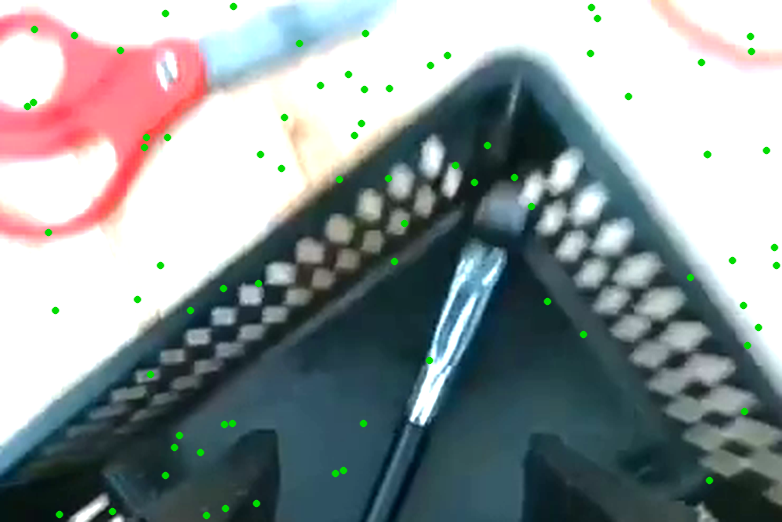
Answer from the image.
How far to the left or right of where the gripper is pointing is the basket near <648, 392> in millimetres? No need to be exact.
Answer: 61 mm right to line up with the basket near <648, 392>.
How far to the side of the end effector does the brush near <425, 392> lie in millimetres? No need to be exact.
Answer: Looks like 12 mm right.
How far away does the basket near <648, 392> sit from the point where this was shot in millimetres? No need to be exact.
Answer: Roughly 153 mm from the viewpoint.
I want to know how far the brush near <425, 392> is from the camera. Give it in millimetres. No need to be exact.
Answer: Roughly 164 mm.
